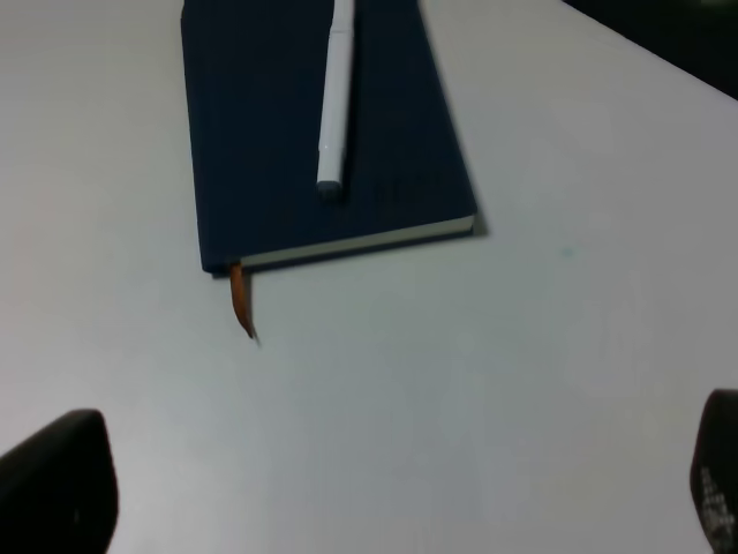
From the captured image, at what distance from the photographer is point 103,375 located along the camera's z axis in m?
0.372

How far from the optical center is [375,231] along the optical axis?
1.270 feet

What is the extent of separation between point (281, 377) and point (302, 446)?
0.124 feet

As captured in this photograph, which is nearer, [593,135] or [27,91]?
[593,135]

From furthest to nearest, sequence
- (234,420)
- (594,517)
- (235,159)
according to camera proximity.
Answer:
(235,159) → (234,420) → (594,517)

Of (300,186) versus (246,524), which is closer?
(246,524)

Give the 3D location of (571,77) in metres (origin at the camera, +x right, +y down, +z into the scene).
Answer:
(0.131, -0.126, 0.457)

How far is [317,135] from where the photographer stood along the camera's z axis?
0.421m

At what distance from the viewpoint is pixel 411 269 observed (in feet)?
1.298

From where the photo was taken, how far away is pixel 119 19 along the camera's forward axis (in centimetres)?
49.3

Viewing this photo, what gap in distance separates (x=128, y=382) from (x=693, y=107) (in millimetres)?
373

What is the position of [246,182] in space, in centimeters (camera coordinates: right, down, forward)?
(-7.1, -5.2, 40.9)

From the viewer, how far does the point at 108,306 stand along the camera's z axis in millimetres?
391

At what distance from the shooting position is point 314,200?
399 millimetres

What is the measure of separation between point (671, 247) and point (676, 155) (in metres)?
0.065

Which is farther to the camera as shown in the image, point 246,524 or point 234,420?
point 234,420

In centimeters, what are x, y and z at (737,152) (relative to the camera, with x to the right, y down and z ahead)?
(22.2, -7.2, 42.5)

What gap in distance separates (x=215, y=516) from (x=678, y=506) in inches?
8.62

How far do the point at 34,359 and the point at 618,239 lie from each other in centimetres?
32.8

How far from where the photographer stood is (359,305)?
386mm

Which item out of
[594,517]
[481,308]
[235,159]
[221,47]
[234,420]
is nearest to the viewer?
[594,517]

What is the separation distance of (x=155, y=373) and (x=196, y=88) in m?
0.185

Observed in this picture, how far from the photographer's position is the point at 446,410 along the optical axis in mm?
358
